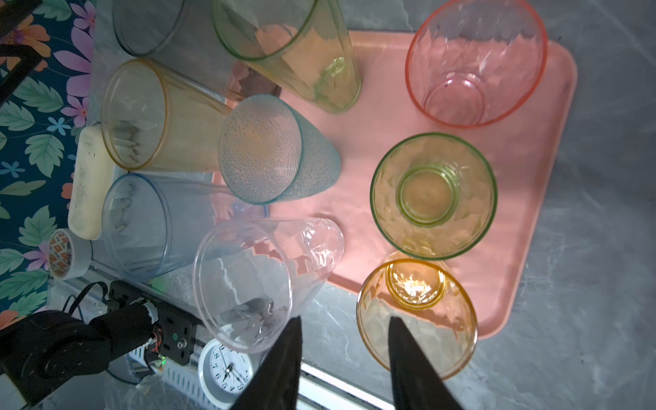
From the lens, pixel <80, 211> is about 37 cm away.
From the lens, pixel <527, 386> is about 22 cm away.
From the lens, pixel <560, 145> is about 20 cm away.
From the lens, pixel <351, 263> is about 27 cm away.
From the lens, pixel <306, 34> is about 14 cm away.
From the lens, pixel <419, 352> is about 7 cm away.
